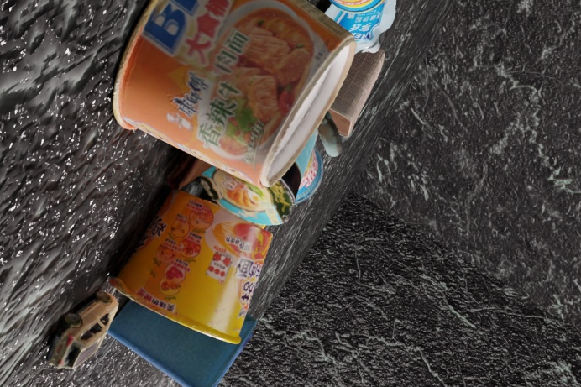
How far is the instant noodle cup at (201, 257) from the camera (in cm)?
73.8
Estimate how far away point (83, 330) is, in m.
0.671
